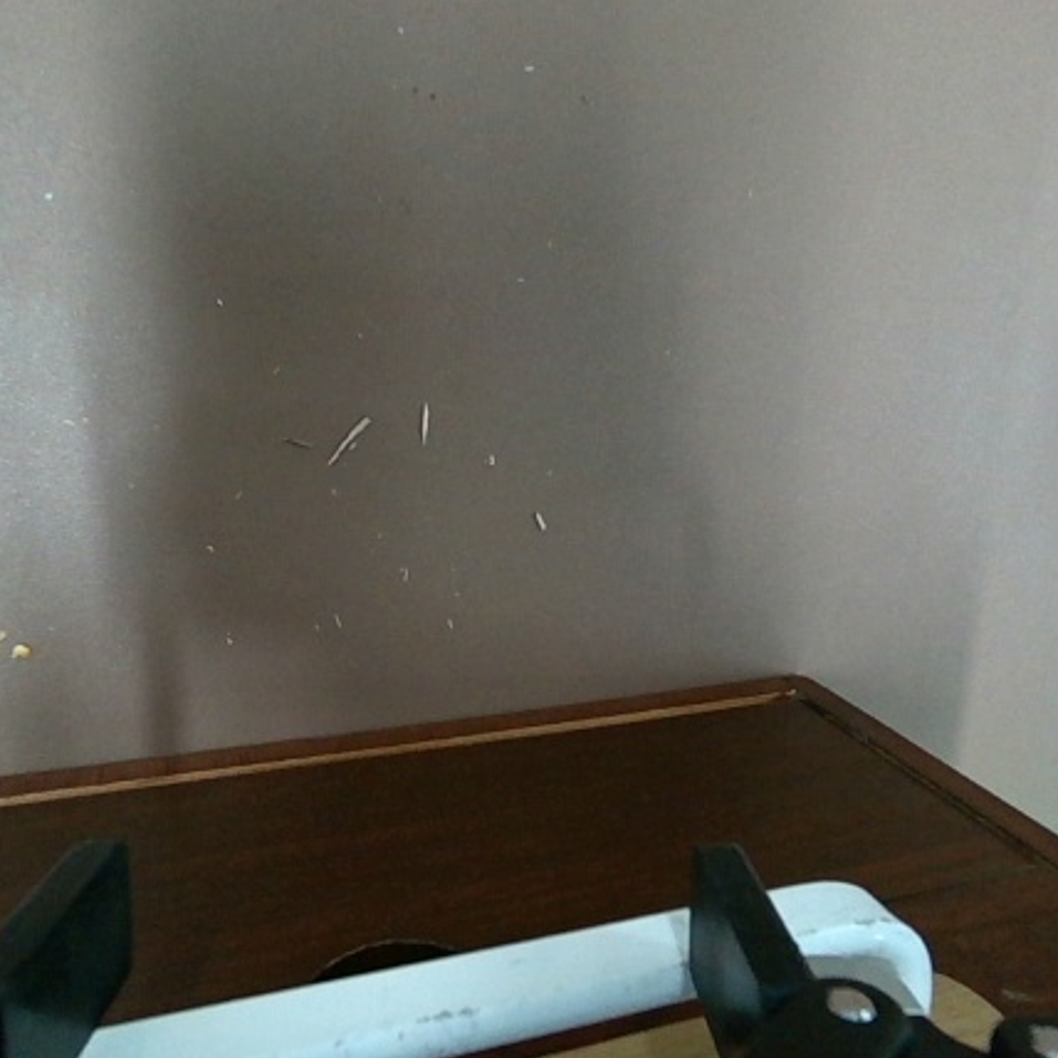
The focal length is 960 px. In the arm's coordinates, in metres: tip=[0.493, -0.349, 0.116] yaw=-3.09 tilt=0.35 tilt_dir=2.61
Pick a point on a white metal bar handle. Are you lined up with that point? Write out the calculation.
White metal bar handle: at (418, 1022)
Going straight down, the gripper lands at: (414, 882)
Gap right in the image: about -0.007 m
Gap up in the image: about 0.001 m
Image right, in the arm's axes = (cos(yaw), sin(yaw)) = (cos(-3.09), sin(-3.09)) = (-0.999, -0.052)
Image up, in the arm's axes = (-sin(yaw), cos(yaw)) = (0.052, -0.999)
Move = gap right * image right + gap up * image up = -0.007 * (-0.999, -0.052) + 0.001 * (0.052, -0.999) = (0.007, -0.001) m
Target = tip + move = (0.493, -0.349) + (0.007, -0.001) = (0.500, -0.350) m
Distance to move = sqrt(0.007^2 + (-0.001)^2) = 0.007 m
Lined up (within 0.02 m)? 0.007 < 0.02, so yes
